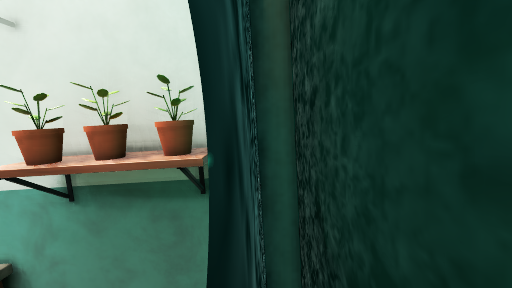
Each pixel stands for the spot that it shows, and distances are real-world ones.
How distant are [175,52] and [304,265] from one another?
75.6 centimetres

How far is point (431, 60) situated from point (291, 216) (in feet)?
2.141

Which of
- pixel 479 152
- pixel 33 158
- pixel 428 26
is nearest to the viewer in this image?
pixel 479 152

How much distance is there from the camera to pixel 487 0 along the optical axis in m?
0.109

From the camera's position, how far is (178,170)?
71.5 centimetres

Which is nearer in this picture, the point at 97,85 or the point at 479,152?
the point at 479,152

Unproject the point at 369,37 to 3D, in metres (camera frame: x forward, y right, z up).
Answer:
(0.221, 0.112, 0.105)

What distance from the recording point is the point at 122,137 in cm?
58.2

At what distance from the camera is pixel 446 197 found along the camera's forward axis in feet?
0.460

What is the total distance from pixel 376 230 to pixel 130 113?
0.718 metres

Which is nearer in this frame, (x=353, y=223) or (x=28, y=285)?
(x=353, y=223)

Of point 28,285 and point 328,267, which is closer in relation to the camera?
point 328,267

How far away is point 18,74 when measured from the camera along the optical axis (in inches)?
26.94

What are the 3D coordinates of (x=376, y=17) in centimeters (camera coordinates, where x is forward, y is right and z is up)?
(20.6, 11.1, 11.7)

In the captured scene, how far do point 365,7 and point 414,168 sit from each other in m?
0.166

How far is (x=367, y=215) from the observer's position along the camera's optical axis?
0.815 ft

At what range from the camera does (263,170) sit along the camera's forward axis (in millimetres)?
713

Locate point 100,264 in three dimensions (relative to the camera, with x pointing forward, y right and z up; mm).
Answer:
(752, -524, -406)

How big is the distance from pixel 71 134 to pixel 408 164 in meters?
0.880

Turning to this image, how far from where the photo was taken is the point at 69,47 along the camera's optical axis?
67.4 centimetres

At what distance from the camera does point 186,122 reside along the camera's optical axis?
1.824ft

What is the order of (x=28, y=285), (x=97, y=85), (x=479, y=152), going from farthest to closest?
(x=28, y=285), (x=97, y=85), (x=479, y=152)

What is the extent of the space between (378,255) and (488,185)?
0.488 ft
